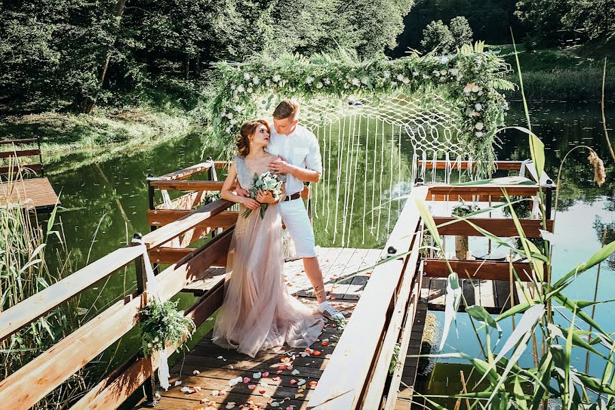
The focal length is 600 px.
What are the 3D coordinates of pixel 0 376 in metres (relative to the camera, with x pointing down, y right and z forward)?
(0.94, -1.68, 3.30)

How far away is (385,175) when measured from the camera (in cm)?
1469

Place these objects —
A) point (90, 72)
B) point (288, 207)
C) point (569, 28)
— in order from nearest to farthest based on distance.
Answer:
point (288, 207), point (90, 72), point (569, 28)

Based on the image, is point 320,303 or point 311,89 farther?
point 311,89

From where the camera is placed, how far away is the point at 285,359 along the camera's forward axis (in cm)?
386

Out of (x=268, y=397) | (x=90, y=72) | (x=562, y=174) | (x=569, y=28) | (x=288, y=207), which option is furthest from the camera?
(x=569, y=28)

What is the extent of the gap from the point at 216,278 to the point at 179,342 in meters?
2.39

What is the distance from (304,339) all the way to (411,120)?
147 inches

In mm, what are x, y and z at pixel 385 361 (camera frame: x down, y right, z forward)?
(595, 298, 2291)

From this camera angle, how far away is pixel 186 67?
97.9ft

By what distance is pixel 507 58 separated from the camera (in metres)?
43.5

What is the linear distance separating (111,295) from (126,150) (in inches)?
519

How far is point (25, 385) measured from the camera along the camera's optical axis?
2299 millimetres

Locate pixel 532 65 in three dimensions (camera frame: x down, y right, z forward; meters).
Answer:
(-10.38, 16.81, 44.91)

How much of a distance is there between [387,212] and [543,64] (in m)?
37.1

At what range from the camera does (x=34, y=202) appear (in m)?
9.52

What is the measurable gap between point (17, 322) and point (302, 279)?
11.3 ft

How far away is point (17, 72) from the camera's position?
66.4ft

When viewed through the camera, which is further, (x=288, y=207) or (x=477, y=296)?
(x=477, y=296)

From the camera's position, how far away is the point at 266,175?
4.06m

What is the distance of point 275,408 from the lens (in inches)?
130

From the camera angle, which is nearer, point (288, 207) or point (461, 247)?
point (288, 207)

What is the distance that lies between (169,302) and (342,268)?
2920mm
